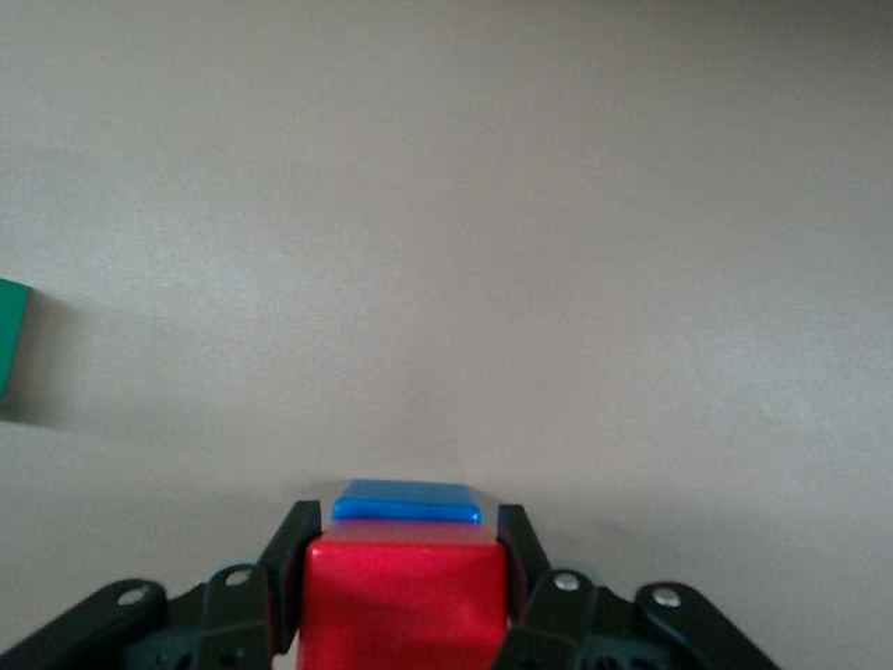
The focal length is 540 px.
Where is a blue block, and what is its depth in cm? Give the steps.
Position in the image: (367, 499)
Edge pixels: (337, 499), (476, 502)
Size in pixels = √((476 - 337)² + (502 - 499)²) = 139 px
Physical size ≈ 4.6 cm
Distance from the camera = focal length · physical size / size in pixels = 540 · 4.6 / 139 = 17.9 cm
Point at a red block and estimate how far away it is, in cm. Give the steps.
Position in the image: (401, 593)
Edge pixels: (303, 594), (505, 594)
Size in pixels = 505 - 303 = 202 px
Physical size ≈ 4.9 cm
Distance from the camera = focal length · physical size / size in pixels = 540 · 4.9 / 202 = 13.1 cm
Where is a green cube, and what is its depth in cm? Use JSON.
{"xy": [14, 293], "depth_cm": 22.2}
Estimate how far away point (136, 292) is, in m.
0.232
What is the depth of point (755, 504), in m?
0.232
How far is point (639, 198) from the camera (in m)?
0.244
